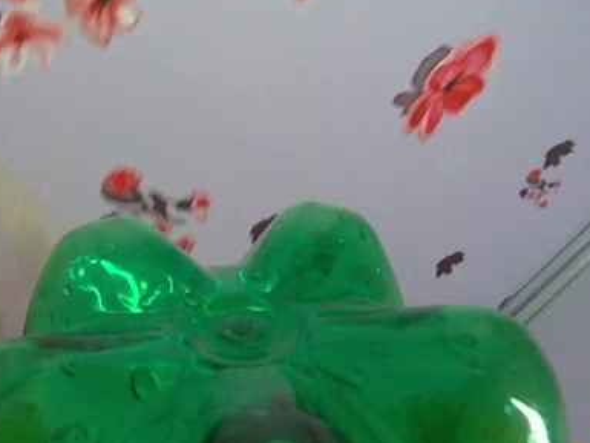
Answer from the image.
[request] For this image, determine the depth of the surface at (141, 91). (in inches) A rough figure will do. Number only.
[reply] 19
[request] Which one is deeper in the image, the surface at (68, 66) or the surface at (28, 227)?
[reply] surface at (68, 66)
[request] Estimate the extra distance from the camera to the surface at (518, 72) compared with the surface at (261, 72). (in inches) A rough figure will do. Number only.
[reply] 5
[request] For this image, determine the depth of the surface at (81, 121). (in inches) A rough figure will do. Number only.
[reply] 18
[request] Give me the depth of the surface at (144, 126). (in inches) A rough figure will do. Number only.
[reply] 19
